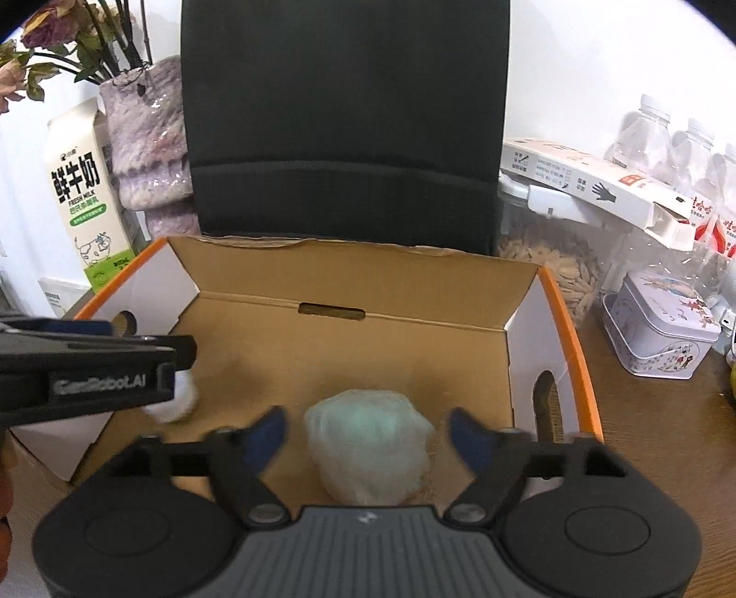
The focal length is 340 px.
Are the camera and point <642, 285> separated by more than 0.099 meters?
Yes
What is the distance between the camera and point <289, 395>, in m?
Approximately 0.230 meters
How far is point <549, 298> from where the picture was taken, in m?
Approximately 0.201 meters
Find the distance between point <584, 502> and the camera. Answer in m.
Approximately 0.052 meters
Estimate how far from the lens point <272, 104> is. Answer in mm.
Approximately 200 millimeters
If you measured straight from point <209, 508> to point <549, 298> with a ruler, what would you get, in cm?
Approximately 21.6 centimeters
